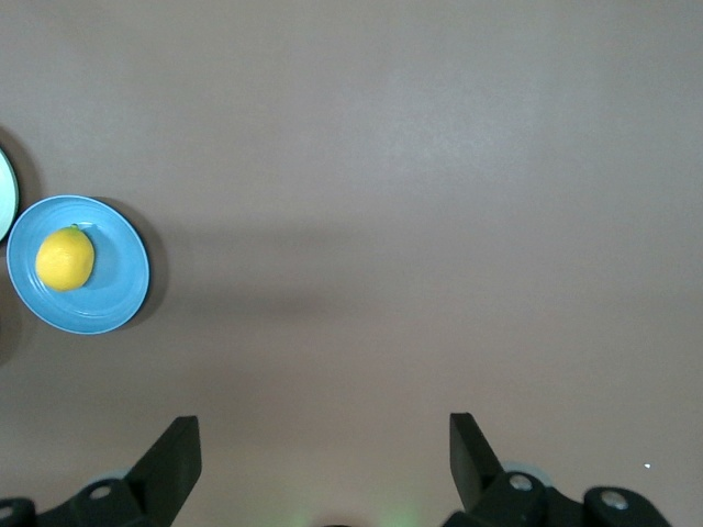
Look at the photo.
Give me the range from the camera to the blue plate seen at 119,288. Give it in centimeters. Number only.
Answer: 59.9
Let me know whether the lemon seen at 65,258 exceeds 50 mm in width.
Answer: Yes
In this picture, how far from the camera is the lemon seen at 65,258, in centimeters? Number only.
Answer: 54.5
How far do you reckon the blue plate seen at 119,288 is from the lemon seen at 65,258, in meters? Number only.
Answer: 0.079
